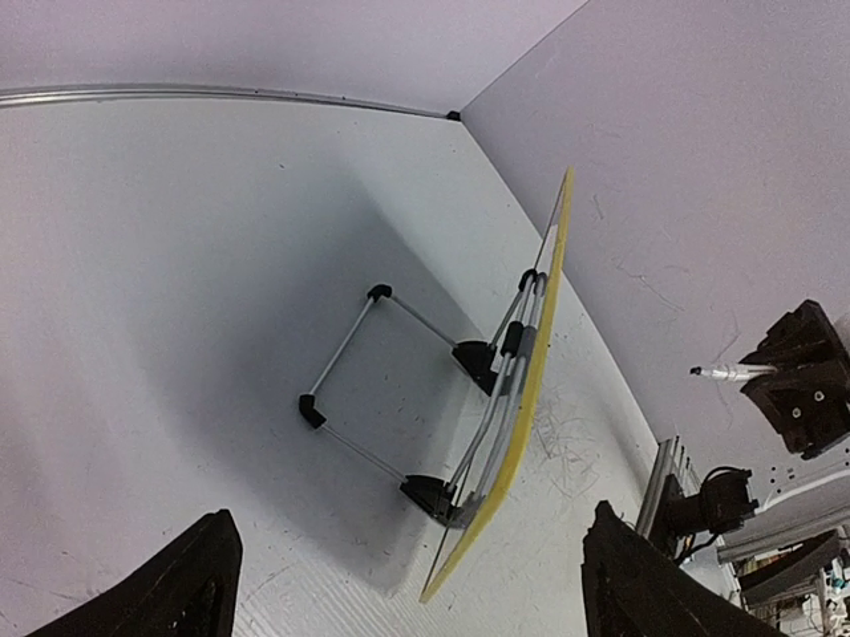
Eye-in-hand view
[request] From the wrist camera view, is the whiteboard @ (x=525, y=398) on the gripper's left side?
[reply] No
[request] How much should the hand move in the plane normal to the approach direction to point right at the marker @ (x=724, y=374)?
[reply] Right 18.3 cm / down 4.3 cm
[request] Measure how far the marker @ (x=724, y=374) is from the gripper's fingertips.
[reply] 22.5 cm
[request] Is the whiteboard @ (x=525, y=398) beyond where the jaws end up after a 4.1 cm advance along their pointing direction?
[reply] Yes
